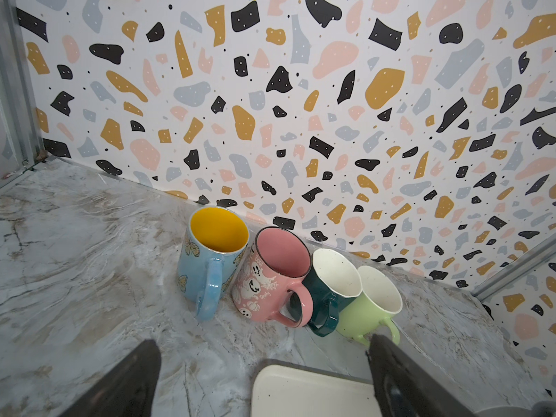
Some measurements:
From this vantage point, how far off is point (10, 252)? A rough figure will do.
about 0.29 m
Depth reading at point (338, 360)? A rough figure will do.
about 0.37 m
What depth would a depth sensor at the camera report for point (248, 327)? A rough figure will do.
about 0.35 m
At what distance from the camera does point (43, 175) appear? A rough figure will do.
about 0.39 m
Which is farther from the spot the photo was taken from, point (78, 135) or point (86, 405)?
point (78, 135)
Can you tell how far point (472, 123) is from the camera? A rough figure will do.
about 0.48 m
